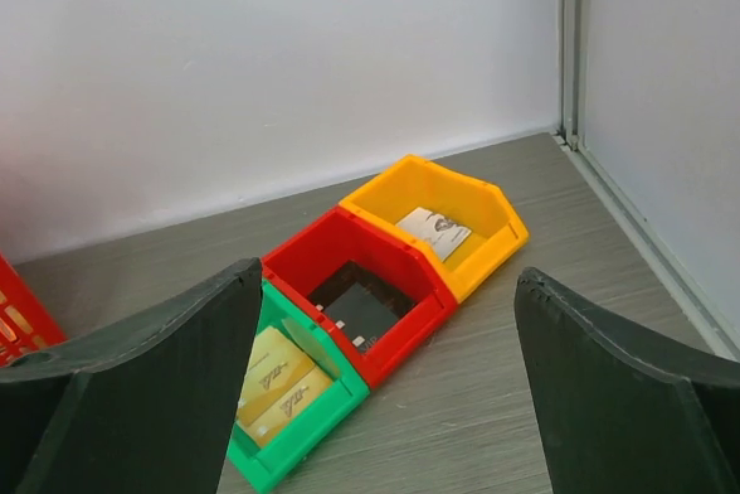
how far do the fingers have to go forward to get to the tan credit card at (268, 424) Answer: That'd be 6.2 centimeters.
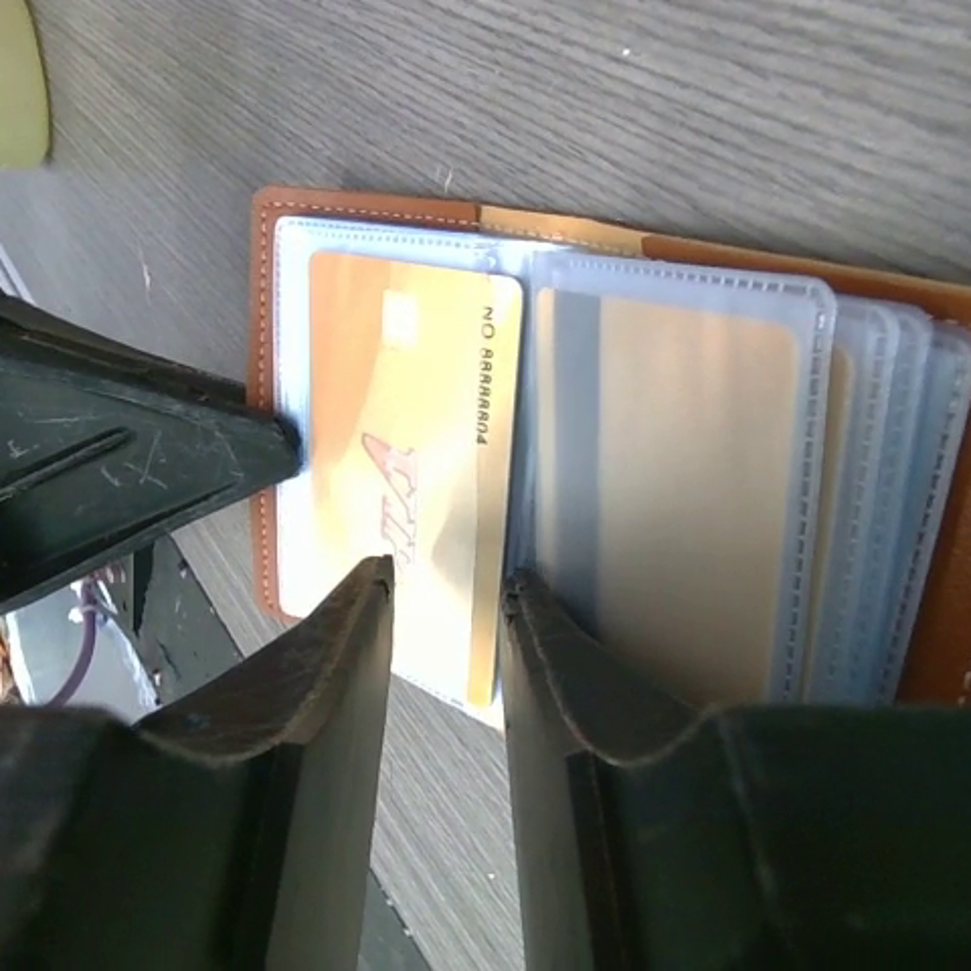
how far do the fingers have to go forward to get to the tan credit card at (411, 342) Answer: That'd be 3.2 centimeters.
